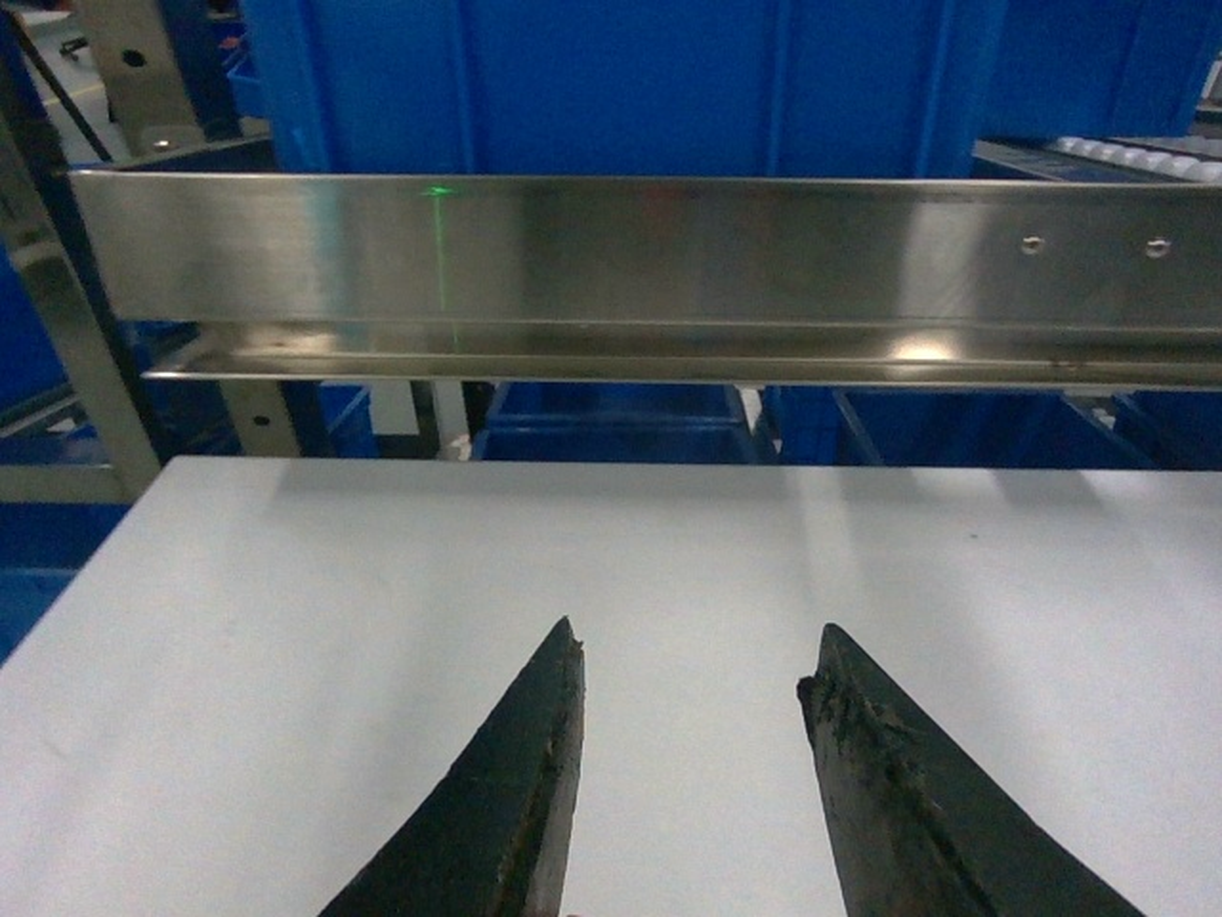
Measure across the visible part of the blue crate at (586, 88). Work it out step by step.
True size ≈ 32.6 cm
Endpoints: (262, 88), (986, 88)
Size in the image = 986 - 262 = 724 px
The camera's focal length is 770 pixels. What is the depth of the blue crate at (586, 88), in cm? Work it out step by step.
Distance = focal length × true size / size in the image = 770 × 32.6 / 724 = 34.7 cm
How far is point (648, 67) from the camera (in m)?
0.332
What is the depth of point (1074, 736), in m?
0.332
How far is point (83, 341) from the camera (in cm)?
51.7
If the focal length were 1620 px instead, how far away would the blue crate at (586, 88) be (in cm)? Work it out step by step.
Distance = focal length × true size / size in the image = 1620 × 32.6 / 724 = 72.9 cm
